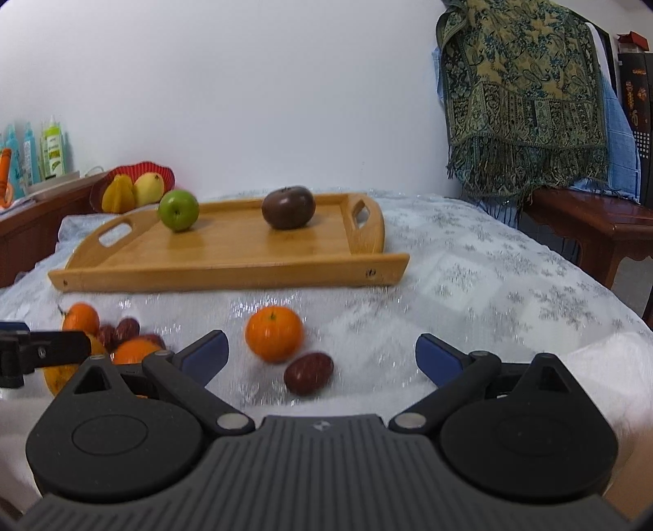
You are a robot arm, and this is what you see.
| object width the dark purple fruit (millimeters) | 67 |
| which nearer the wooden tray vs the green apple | wooden tray |
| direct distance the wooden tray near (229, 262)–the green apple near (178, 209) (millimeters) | 185 |
